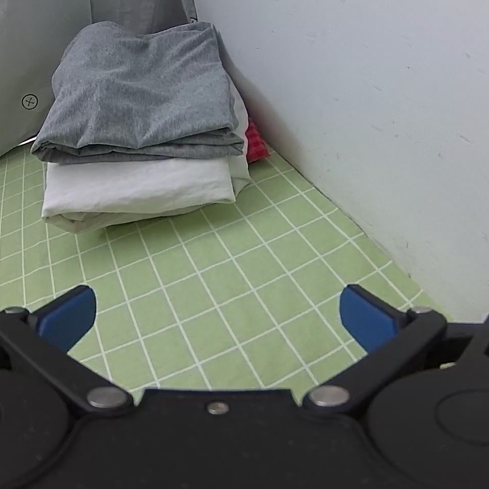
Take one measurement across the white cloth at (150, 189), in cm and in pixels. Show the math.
Real span ≈ 23.2 cm
Endpoints: (43, 199), (249, 181)
Span in the image = √((249 − 43)² + (199 − 181)²) = 207 px
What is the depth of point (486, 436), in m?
0.037
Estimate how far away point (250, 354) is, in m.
0.289
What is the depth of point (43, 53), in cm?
53.0
